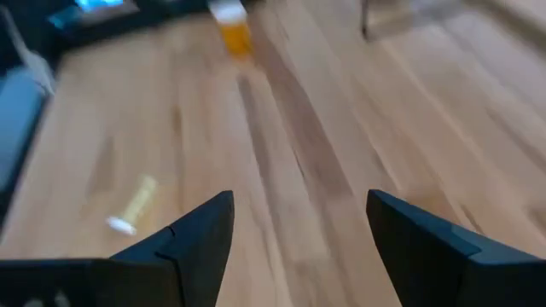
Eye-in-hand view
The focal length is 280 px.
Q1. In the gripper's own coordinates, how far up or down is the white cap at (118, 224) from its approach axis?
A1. 12.0 cm down

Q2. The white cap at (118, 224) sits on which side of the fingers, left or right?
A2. left

